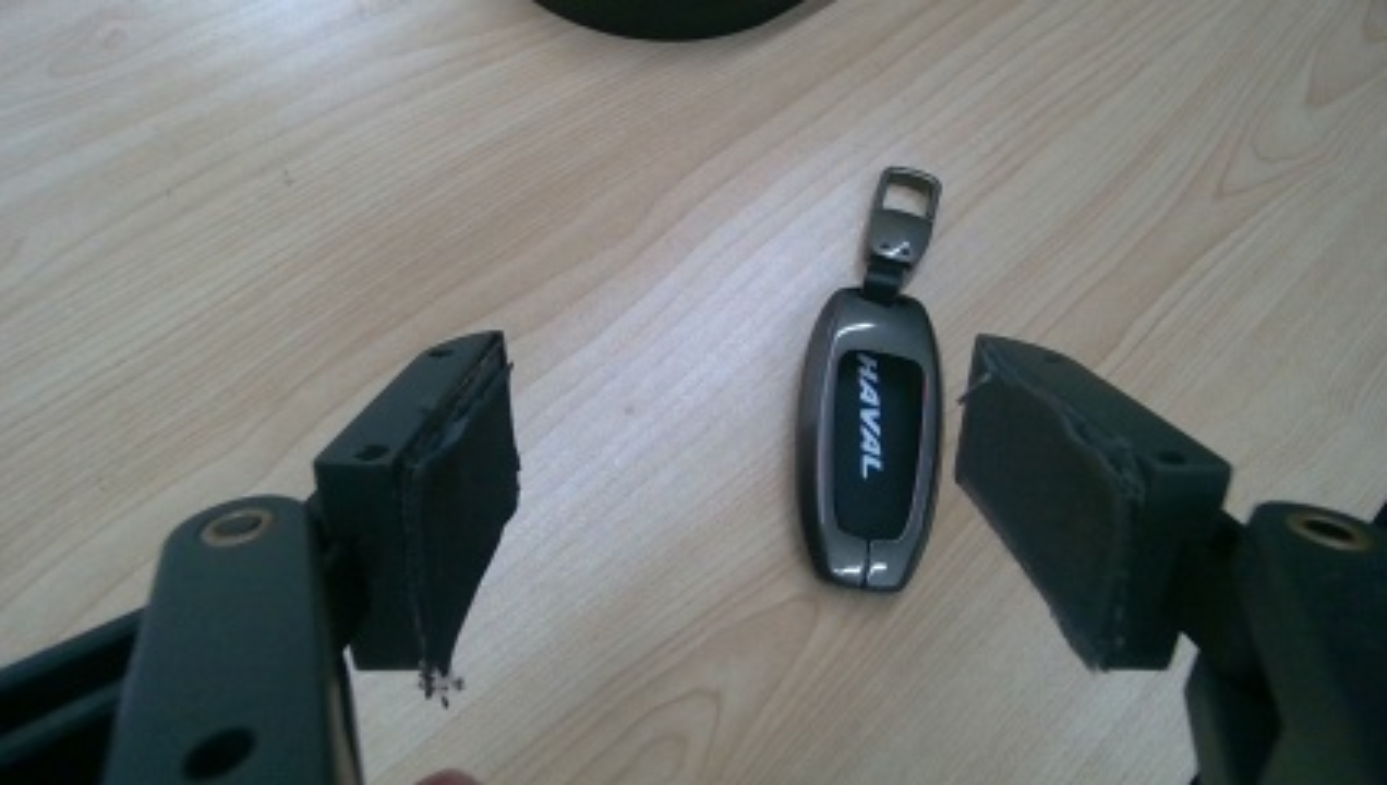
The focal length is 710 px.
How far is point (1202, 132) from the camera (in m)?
0.28
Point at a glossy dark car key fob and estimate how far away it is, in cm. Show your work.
Position in the image: (868, 436)
Edge pixels: (803, 381), (940, 381)
Apparent size = 940 − 803 = 137 px
True size ≈ 4.0 cm
Distance from the camera = focal length × true size / apparent size = 710 × 4.0 / 137 = 20.7 cm
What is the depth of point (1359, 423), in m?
0.23
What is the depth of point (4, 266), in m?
0.21
